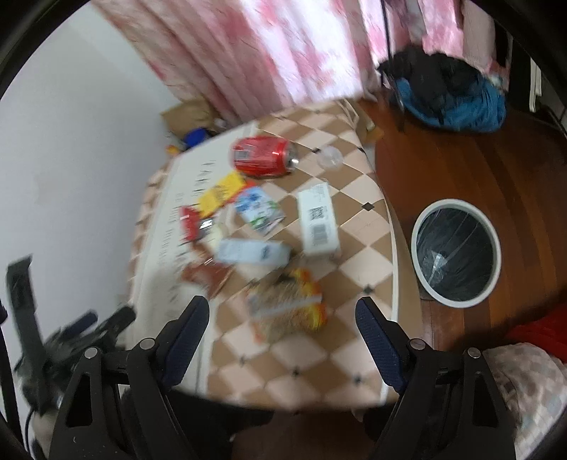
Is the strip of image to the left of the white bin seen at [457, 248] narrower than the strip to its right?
no

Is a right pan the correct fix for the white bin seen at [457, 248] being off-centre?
yes

